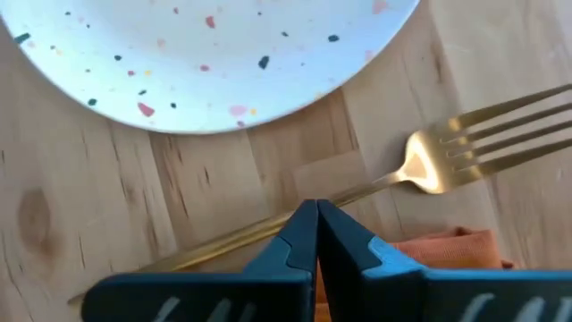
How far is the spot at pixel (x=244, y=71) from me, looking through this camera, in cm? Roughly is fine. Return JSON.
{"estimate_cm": 13}
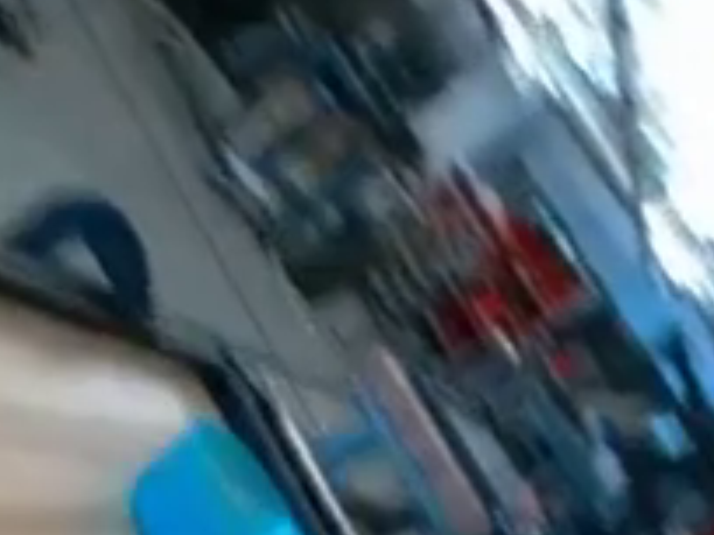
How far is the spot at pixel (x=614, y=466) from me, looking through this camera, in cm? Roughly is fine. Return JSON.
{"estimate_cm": 397}
